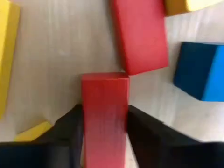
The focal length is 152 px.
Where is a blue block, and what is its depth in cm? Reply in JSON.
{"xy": [212, 70], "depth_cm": 6.8}
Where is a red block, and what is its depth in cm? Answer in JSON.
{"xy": [104, 112], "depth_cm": 8.9}
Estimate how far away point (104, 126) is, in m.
0.09
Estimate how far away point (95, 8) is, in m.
0.08
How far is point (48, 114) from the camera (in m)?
0.10
